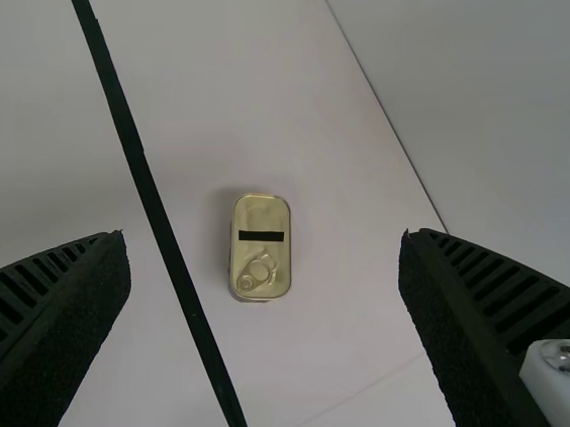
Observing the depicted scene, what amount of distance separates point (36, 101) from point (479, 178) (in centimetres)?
47.2

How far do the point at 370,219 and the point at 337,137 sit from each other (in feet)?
0.359

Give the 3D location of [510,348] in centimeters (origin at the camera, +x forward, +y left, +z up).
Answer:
(6.9, -4.0, -2.4)

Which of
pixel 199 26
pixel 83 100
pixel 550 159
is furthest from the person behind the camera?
pixel 199 26

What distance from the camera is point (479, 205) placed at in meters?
0.431

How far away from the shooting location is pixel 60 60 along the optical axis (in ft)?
1.416

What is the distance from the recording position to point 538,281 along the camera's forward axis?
0.081 m

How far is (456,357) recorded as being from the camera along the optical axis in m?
0.077

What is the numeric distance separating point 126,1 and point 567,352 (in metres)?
0.552

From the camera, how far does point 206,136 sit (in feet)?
1.461

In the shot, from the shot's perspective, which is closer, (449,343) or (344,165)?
(449,343)

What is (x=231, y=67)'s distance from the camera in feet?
1.587

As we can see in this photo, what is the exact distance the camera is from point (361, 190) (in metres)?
0.473

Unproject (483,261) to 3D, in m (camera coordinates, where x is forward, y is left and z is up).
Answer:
(0.090, -0.046, -0.011)

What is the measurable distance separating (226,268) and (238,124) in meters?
0.168

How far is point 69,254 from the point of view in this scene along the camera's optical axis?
0.329 feet

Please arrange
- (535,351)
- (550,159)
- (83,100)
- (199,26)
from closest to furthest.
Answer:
1. (535,351)
2. (550,159)
3. (83,100)
4. (199,26)

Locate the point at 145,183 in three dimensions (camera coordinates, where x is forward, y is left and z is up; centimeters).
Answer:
(41.1, 14.4, 3.1)

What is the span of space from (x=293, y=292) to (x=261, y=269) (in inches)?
2.51

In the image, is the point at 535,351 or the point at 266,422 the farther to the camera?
the point at 266,422

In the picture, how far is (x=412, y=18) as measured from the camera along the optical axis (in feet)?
1.428

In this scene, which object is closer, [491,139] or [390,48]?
[491,139]

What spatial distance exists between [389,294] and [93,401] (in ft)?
1.002
